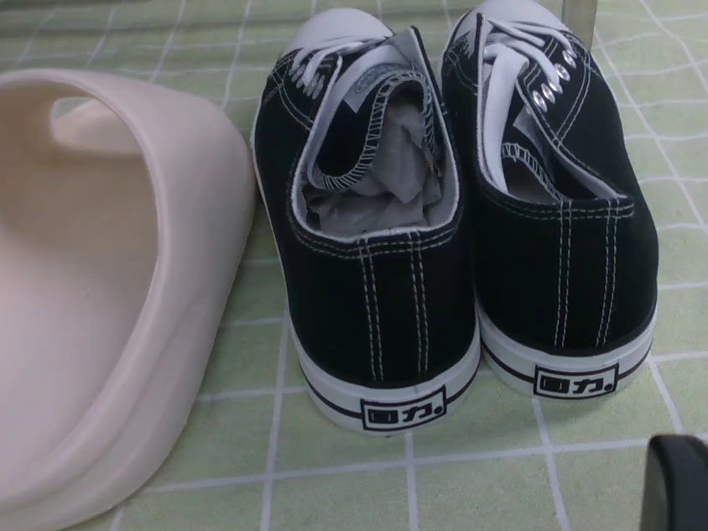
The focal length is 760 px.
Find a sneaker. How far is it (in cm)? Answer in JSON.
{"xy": [356, 164], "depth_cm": 27.9}
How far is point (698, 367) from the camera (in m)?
0.302
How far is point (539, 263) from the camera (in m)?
0.249
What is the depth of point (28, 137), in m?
0.324
